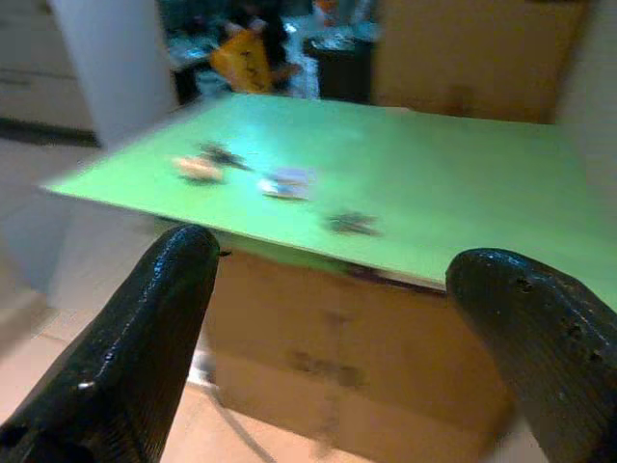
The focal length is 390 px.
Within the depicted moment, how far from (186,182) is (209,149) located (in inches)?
3.58

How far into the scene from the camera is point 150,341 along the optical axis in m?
0.065

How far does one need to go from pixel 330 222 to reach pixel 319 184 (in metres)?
0.083

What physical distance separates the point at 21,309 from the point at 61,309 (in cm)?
9.7

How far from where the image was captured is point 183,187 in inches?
18.91

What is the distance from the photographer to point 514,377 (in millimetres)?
81

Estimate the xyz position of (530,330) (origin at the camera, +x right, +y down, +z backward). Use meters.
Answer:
(0.042, 0.020, -0.074)

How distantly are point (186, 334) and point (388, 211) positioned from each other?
0.375 meters

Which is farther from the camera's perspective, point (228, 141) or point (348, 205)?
point (228, 141)

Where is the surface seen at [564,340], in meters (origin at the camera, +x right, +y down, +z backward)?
(0.043, 0.019, -0.066)

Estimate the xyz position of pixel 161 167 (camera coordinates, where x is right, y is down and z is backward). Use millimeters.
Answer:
(-200, -81, -528)

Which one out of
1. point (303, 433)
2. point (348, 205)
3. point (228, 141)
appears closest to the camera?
point (348, 205)

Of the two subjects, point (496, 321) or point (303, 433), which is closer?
point (496, 321)

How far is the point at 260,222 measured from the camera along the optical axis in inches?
16.49

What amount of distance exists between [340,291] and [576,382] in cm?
42.5

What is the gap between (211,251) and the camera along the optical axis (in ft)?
0.329

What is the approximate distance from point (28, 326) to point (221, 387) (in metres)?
0.531

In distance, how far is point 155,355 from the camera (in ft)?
0.216

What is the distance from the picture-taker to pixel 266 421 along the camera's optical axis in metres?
0.808

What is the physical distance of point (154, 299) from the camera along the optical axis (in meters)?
0.070

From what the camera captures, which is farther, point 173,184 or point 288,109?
point 288,109

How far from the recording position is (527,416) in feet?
0.253

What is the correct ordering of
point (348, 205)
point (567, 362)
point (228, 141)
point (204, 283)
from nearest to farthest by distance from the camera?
point (567, 362)
point (204, 283)
point (348, 205)
point (228, 141)
